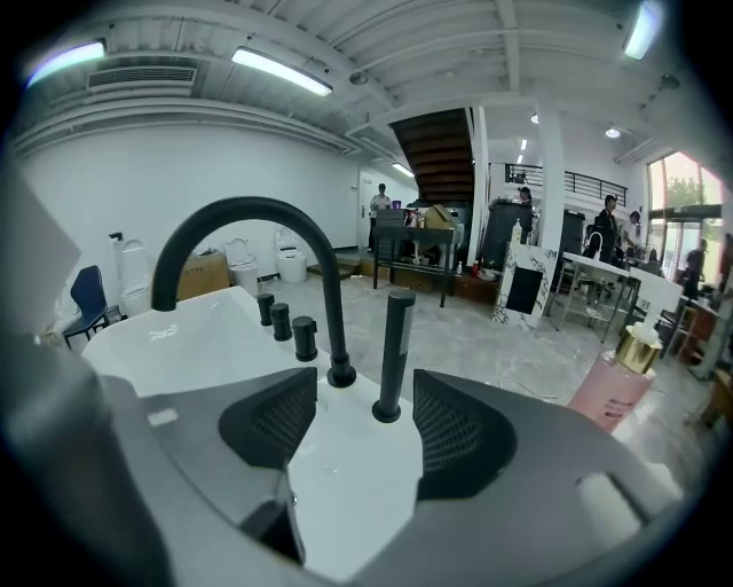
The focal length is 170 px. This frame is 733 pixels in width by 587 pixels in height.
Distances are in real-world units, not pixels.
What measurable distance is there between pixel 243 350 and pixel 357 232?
434.3 cm

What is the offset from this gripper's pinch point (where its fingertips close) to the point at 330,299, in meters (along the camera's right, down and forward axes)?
(-0.042, -0.038, 0.131)

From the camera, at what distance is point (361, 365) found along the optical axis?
1.09 meters

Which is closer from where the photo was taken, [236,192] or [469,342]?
[469,342]

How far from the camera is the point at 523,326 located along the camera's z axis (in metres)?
1.36

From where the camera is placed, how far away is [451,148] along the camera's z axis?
2484 millimetres

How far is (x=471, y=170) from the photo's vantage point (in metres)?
2.69

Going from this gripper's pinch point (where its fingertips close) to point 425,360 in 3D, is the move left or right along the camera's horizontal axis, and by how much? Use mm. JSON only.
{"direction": "right", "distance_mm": 423}

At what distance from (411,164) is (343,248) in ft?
8.02

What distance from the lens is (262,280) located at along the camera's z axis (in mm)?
2726

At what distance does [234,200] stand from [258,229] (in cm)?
296.7

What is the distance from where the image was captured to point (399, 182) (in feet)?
17.75

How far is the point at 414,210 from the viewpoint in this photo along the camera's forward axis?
2.69 metres

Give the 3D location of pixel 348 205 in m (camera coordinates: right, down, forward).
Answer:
(-0.405, -1.998, 3.931)

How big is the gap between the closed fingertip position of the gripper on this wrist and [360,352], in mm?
1176

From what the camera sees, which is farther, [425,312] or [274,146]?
[274,146]

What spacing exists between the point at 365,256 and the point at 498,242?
2.25 metres

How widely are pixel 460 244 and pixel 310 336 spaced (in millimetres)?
2972

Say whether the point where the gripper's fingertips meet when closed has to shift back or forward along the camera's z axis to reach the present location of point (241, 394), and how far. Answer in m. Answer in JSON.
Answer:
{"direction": "back", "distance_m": 0.061}

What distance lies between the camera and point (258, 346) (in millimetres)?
395

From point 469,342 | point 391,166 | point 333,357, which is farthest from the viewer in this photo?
point 391,166

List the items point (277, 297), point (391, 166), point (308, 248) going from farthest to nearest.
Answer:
1. point (391, 166)
2. point (308, 248)
3. point (277, 297)

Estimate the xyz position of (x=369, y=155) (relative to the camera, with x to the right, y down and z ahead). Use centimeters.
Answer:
(10.1, -355.6, 395.9)

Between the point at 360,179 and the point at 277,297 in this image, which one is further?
the point at 360,179

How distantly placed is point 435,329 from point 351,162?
13.522 ft

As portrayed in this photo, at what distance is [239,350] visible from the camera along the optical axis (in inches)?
15.25

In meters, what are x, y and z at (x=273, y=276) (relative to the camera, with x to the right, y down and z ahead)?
(-1.641, -0.212, 2.865)
